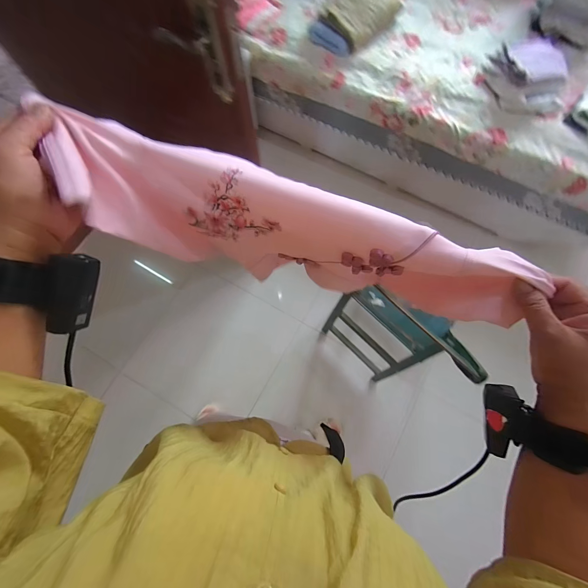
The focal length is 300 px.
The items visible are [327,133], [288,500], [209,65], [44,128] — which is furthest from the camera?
[327,133]

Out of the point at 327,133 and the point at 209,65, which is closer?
the point at 209,65

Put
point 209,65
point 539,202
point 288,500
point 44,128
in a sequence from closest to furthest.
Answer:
point 288,500 < point 44,128 < point 209,65 < point 539,202

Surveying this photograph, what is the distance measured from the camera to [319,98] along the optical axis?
129.3cm

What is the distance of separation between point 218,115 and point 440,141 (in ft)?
2.880

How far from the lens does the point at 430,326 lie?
0.985 meters

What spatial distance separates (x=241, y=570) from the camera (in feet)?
0.548

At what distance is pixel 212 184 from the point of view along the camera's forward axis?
30.8 centimetres

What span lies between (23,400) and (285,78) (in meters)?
1.497

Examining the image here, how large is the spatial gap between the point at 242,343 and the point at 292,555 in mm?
1251

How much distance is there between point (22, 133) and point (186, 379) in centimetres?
124.1

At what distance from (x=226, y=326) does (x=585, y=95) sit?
68.15 inches

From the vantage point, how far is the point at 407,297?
1.350ft

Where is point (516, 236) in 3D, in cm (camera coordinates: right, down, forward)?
(105.5, -27.4, 141.1)

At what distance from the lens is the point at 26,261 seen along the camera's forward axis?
0.247 m

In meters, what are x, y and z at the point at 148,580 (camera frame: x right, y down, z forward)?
(-0.072, 0.143, 0.148)

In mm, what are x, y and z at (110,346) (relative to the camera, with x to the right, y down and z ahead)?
(-772, 223, 1251)

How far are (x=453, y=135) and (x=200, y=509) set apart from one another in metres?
1.395

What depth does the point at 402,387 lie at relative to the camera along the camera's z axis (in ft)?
4.032

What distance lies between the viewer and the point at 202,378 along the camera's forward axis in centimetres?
135.6

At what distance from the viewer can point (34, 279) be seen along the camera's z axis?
25.5 cm

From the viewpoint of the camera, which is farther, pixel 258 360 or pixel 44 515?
pixel 258 360

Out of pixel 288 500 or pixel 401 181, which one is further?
pixel 401 181
